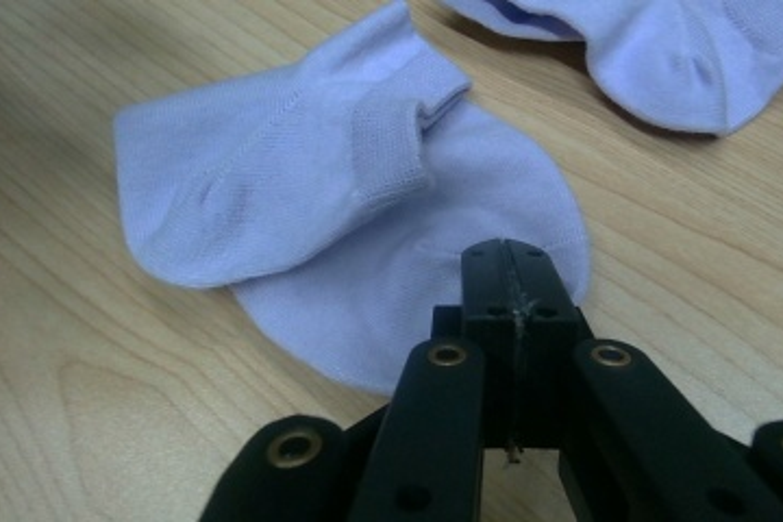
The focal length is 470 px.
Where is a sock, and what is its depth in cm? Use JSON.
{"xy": [266, 157], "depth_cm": 10.6}
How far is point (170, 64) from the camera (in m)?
0.15
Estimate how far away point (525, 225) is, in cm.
10.3
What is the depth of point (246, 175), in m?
0.10
